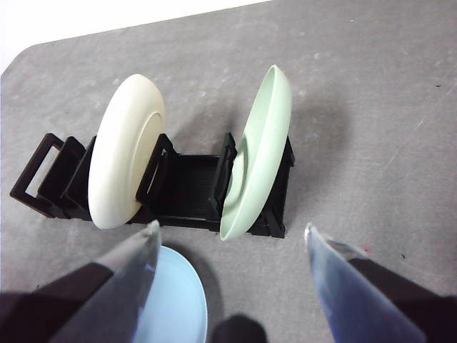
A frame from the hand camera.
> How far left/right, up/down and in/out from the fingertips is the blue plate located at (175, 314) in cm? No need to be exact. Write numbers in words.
left: seven centimetres, down: twenty-three centimetres, forward: eighteen centimetres
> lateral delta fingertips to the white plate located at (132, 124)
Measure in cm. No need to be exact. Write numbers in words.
left: eleven centimetres
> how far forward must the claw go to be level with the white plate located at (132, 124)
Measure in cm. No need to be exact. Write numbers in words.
twenty-two centimetres
